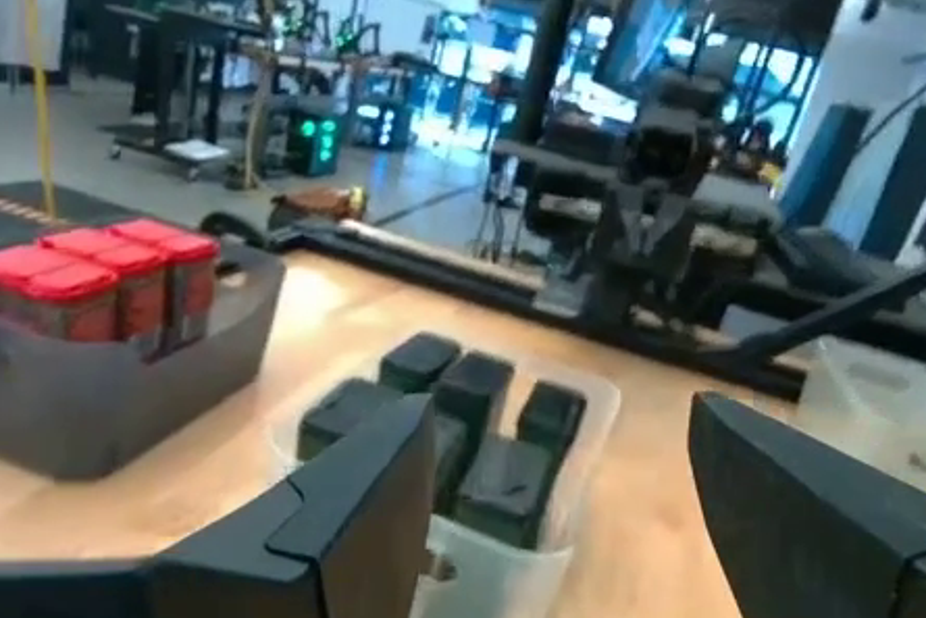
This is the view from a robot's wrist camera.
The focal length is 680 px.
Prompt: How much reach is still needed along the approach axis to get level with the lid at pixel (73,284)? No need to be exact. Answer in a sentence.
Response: Along where the gripper points, the separation between its tips and the lid at pixel (73,284) is 10 inches.

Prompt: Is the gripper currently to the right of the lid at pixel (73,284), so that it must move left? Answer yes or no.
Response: yes

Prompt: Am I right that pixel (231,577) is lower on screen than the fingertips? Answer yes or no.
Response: Yes.

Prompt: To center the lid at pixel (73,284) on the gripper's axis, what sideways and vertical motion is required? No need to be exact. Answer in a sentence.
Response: The in-plane displacement from the gripper axis to the lid at pixel (73,284) amounts to 9 inches left and 2 inches down.

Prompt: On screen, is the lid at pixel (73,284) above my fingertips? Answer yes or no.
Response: Yes.

